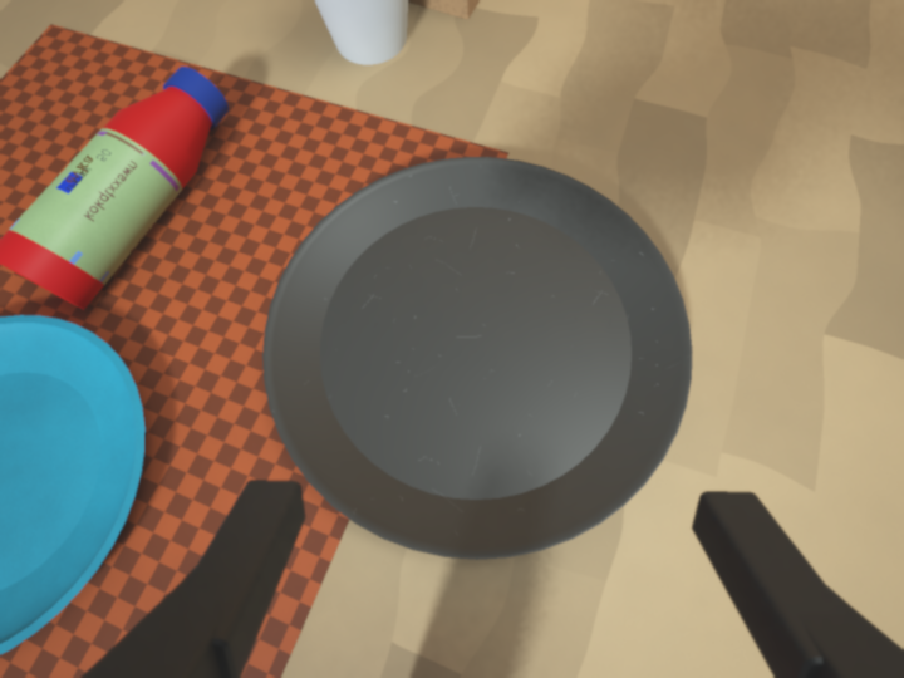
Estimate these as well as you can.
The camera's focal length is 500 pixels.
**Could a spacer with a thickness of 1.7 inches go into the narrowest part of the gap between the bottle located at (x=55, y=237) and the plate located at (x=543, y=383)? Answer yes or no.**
yes

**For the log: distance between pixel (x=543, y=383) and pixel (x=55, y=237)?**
9.1 inches

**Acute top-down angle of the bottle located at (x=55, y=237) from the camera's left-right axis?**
63°

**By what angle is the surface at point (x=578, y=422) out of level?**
0°

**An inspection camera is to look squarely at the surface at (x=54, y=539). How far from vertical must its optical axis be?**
0°

